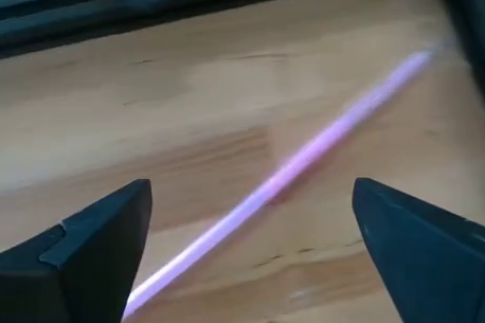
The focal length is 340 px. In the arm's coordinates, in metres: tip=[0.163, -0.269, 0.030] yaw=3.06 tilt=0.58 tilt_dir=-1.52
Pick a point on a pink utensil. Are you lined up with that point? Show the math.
Pink utensil: pixel (299, 160)
Where the gripper would land: (255, 196)
Offset right in the picture ≈ 0.021 m
Offset up in the picture ≈ 0.016 m
Picture right, in the arm's axes = (cos(yaw), sin(yaw)) = (cos(3.06), sin(3.06)) = (-0.997, 0.082)
Picture up, in the arm's axes = (-sin(yaw), cos(yaw)) = (-0.082, -0.997)
Move = offset right × picture right + offset up × picture up = 0.021 × (-0.997, 0.082) + 0.016 × (-0.082, -0.997) = (-0.022, -0.014) m
New position = tip + move = (0.163, -0.269) + (-0.022, -0.014) = (0.141, -0.283) m
Length of the move = √((-0.022)² + (-0.014)²) = 0.026 m
Lined up (within 0.02 m)? 0.026 ≥ 0.02, so no
